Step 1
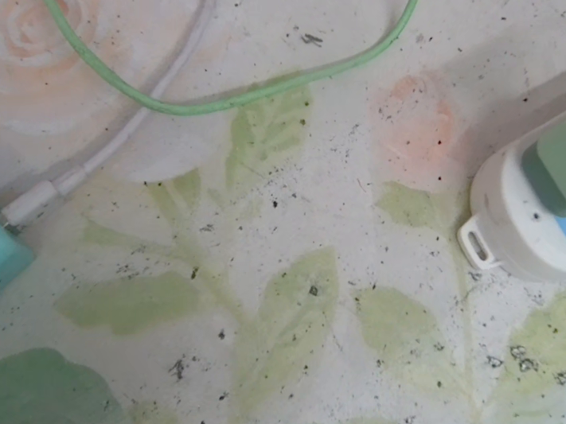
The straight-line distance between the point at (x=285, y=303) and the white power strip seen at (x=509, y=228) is 85 mm.
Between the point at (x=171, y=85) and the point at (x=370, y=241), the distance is 95 mm.
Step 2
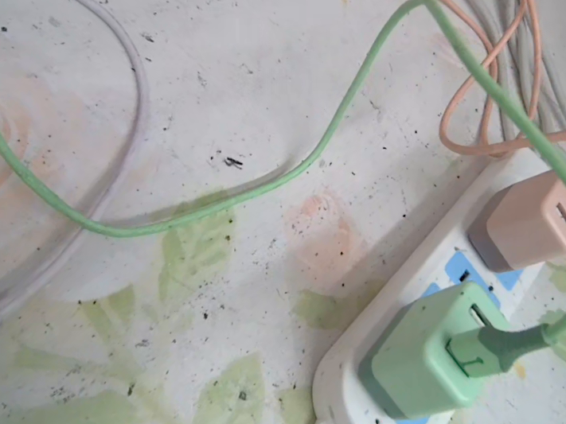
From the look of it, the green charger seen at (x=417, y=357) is 181 mm from the camera.
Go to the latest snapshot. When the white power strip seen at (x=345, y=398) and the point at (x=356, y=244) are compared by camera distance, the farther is the point at (x=356, y=244).
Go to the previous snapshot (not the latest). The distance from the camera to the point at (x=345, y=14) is 224 mm.
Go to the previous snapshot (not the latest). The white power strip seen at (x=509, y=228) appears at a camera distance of 185 mm.
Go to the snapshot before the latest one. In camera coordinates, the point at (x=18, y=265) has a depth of 186 mm.
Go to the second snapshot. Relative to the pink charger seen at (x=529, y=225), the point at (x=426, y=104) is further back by 94 mm.
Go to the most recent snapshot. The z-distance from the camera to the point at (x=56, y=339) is 208 mm.
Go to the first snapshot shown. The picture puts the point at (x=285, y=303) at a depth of 198 mm.
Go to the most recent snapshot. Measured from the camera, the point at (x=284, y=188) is 264 mm away.
